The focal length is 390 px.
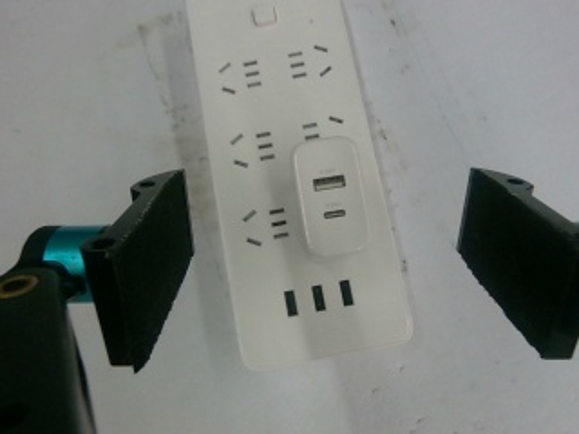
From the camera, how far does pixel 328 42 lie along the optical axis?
21.5 centimetres

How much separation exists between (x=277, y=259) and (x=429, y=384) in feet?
0.36

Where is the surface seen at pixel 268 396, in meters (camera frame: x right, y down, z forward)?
(-0.012, 0.100, 0.218)

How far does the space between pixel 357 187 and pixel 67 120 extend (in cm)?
20.0

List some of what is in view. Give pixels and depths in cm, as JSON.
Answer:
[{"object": "white charger", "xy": [330, 198], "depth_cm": 15.4}]

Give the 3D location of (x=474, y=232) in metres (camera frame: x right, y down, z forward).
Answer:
(0.052, 0.004, 0.110)

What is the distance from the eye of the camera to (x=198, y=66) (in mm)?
218

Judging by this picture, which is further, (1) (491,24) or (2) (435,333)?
(1) (491,24)

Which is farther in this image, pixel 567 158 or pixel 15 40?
pixel 15 40

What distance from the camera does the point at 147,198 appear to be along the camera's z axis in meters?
0.09

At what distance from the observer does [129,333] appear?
0.08m

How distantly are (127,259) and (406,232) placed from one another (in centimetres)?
17.8

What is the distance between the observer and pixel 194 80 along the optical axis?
0.815ft

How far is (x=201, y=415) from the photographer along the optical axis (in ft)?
0.72

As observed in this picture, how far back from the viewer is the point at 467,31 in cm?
24.2

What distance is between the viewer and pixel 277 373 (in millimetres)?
219

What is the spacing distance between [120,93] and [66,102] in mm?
36

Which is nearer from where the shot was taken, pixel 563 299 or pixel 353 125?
pixel 563 299
